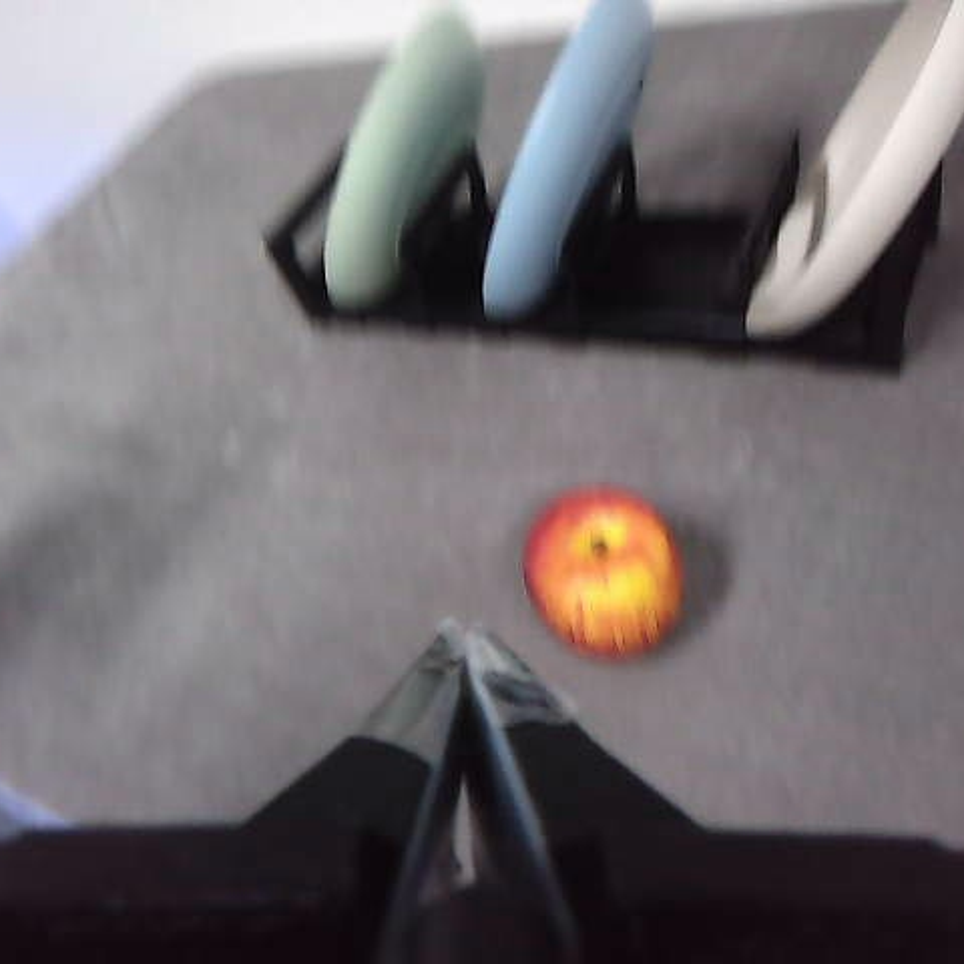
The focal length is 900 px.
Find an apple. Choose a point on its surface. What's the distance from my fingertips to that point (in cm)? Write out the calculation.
Where the fingertips would meet: pixel (465, 653), depth ≈ 13.4 cm
Apple: pixel (603, 567), depth ≈ 38.4 cm
Ahead = object depth - fingertip depth = 38.4 - 13.4 = 25.0 cm
Right of the fingertips ≈ 5.9 cm
Down from the fingertips ≈ 1.2 cm
Total distance = √(ahead² + right² + down²) = √(25.0² + 5.9² + 1.2²) = 25.7 cm
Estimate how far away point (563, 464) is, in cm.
50.7
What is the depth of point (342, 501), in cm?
54.4
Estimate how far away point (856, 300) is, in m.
0.467
